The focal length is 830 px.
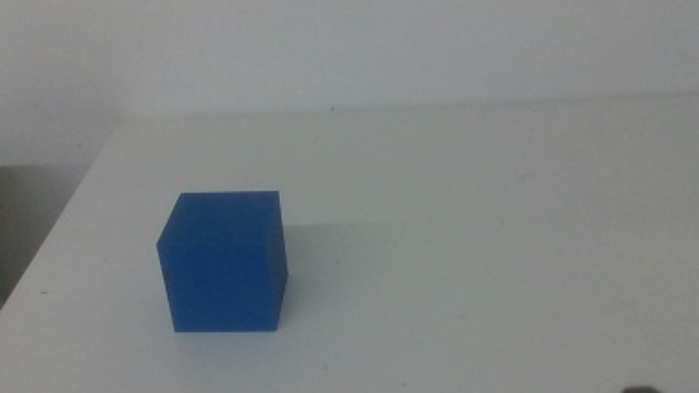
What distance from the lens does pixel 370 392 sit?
0.350m

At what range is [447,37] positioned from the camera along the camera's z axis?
611 mm

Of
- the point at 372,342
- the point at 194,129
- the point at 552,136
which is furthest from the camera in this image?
the point at 194,129

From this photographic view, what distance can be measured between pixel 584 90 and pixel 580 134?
64 millimetres

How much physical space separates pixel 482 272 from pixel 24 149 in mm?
406

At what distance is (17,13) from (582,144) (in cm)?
40.8

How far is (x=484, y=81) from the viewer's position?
24.66 inches

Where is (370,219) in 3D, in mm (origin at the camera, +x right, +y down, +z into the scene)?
(12, 13, 484)

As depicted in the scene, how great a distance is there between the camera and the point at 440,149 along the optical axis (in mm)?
570

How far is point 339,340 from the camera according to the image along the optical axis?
15.04 inches

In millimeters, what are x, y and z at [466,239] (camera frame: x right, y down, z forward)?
(64, 24, 458)

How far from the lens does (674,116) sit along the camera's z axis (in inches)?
23.50

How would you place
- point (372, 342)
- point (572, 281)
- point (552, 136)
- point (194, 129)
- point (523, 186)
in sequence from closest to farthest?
point (372, 342)
point (572, 281)
point (523, 186)
point (552, 136)
point (194, 129)

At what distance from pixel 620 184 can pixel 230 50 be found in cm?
29.2

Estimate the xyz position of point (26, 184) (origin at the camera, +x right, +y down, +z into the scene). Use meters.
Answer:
(-0.261, -0.010, 0.674)

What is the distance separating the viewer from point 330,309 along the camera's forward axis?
405 mm

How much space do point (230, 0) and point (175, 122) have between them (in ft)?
0.348

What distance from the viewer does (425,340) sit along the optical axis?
37.8cm

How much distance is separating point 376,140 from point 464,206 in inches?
4.62

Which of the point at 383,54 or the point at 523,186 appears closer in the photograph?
the point at 523,186

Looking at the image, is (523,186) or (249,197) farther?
(523,186)

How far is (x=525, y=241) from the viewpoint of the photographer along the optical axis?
45.2cm

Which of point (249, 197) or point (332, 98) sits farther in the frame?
point (332, 98)
